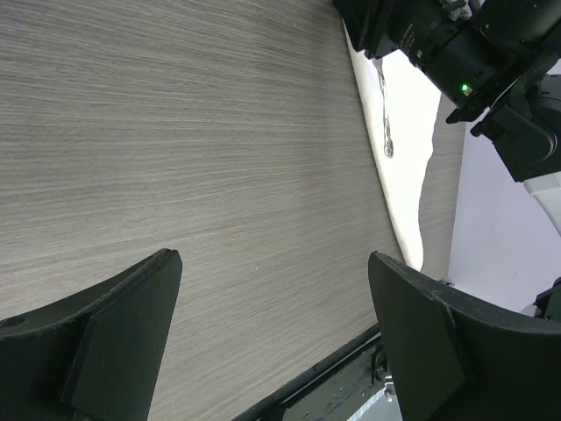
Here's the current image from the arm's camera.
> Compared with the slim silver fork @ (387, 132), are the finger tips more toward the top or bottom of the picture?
The finger tips are closer to the bottom edge than the slim silver fork @ (387, 132).
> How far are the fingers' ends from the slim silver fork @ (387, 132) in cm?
I estimate 43.5 cm.
